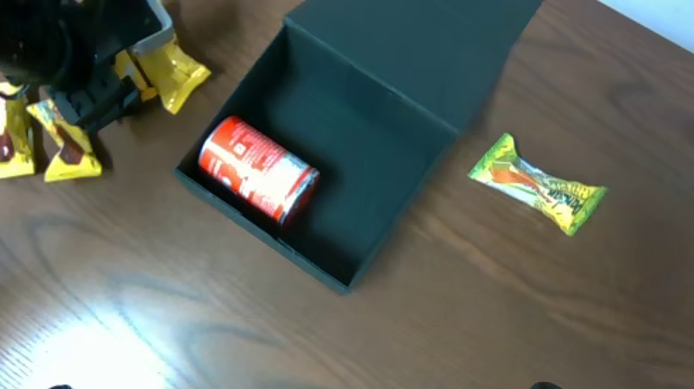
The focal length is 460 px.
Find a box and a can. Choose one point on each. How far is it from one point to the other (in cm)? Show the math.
Box: at (363, 90), depth ~ 45.2 cm
Can: at (265, 175), depth ~ 42.5 cm
Gap in the image plane ~ 12.9 cm
Depth gap = 45.2 - 42.5 = 2.7 cm
Straight-line distance = sqrt(gap in the image plane**2 + depth gap**2) = sqrt(12.9**2 + 2.7**2) = 13.2 cm
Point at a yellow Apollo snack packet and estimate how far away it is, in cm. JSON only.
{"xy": [6, 162], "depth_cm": 46.9}
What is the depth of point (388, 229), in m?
0.421
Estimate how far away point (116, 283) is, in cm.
48.3
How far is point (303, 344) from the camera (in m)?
0.477
